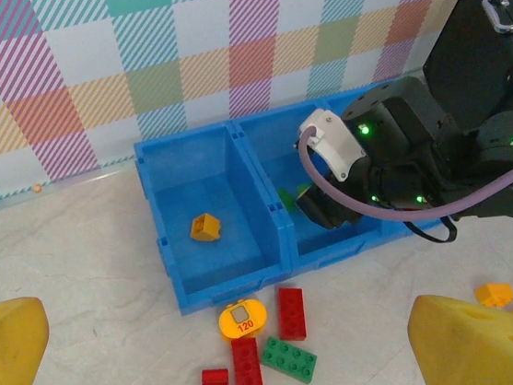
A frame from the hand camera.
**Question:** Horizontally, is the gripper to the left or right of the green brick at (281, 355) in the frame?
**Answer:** left

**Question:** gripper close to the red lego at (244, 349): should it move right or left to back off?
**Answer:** left

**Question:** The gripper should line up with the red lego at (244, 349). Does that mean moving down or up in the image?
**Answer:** down

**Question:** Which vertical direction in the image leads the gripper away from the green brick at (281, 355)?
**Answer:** up

